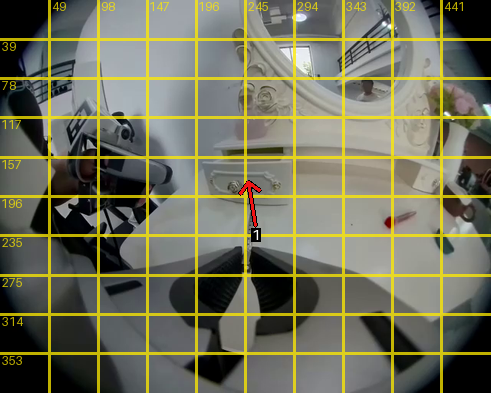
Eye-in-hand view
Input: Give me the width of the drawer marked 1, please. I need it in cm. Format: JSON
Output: {"answer_cm": 7.8}
